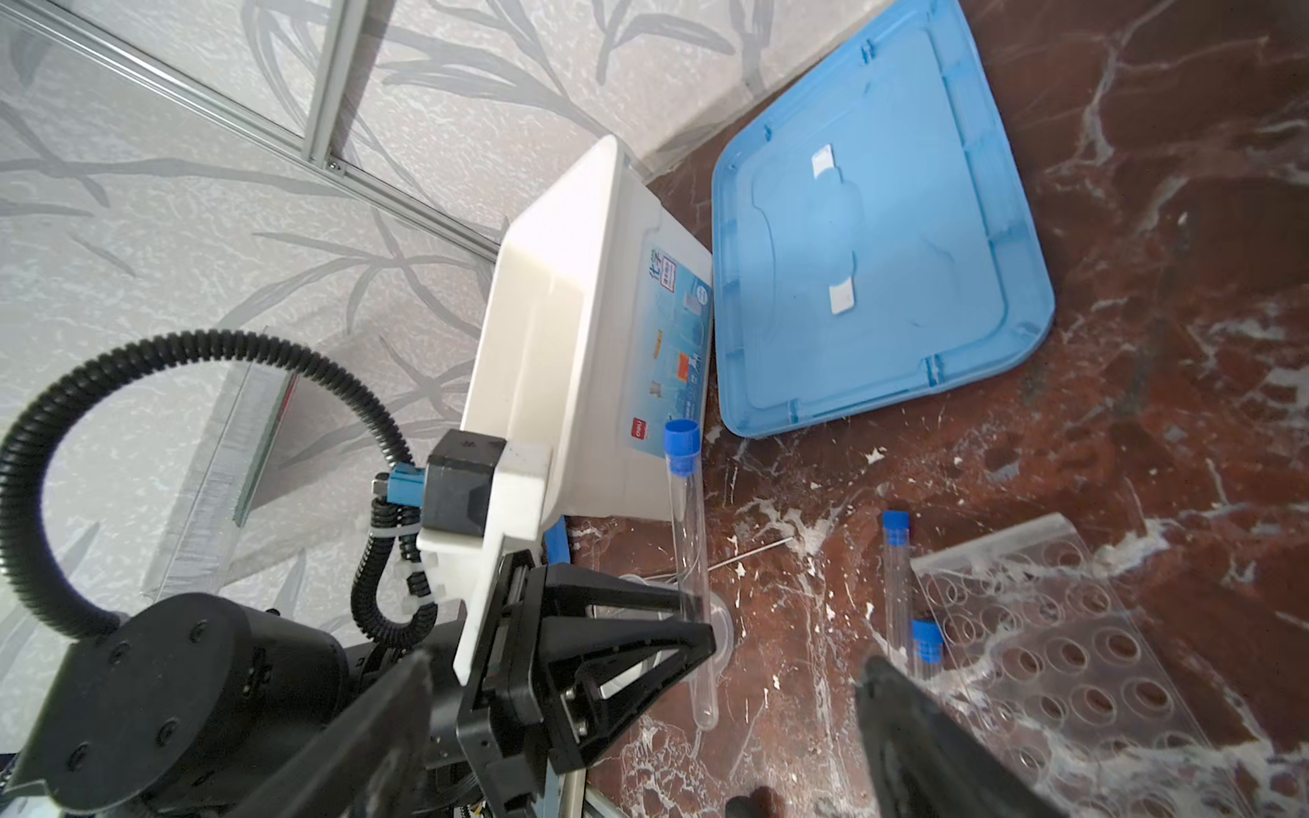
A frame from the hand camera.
If the robot grabbed the blue-capped test tube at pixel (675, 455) when it meant to grab the blue lid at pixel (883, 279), did it err to the right or left? Return JSON.
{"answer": "left"}
With x increasing toward the image's left edge, which of the blue-capped test tube or the blue lid has the smaller x? Return JSON.
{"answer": "the blue lid"}
